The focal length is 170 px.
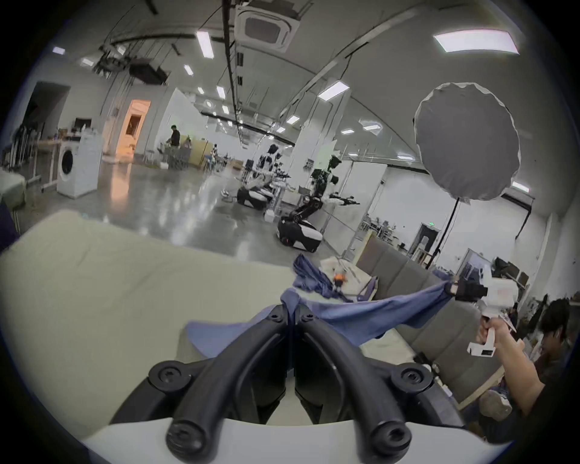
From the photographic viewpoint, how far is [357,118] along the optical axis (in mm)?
5818

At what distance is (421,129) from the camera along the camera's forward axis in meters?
0.83

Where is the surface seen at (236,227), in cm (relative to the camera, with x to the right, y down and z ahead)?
(-81.9, -7.6, 254.9)

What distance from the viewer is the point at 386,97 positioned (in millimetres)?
3959

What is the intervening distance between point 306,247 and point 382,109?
20.703 feet

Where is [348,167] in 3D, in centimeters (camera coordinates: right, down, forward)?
(121.1, -135.3, 327.4)

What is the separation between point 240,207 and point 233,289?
320.7 cm

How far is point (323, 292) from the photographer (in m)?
0.84

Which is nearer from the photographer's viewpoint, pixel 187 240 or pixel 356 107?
pixel 187 240

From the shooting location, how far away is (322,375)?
0.197 ft

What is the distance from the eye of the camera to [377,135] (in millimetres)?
6362

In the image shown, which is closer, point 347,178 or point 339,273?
point 339,273

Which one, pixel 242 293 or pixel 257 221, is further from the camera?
pixel 257 221

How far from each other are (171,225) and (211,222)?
636mm

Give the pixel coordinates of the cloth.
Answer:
(291, 310)

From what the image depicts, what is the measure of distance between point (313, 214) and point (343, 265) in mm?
3306

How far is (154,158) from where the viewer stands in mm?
4294

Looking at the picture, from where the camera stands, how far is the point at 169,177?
12.733 feet
